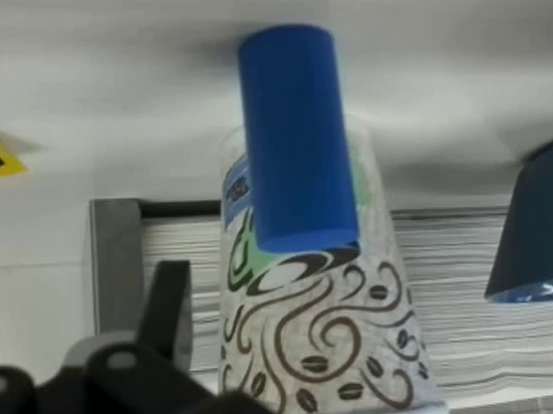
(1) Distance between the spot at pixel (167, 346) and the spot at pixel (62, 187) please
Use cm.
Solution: 22.0
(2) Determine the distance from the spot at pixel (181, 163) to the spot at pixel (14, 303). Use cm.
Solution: 21.9
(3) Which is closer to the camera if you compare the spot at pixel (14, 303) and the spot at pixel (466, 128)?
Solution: spot at pixel (466, 128)
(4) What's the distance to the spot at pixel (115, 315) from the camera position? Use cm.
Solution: 34.4
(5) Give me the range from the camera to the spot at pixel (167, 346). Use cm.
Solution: 12.6
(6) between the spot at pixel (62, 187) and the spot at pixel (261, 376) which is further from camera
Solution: spot at pixel (62, 187)
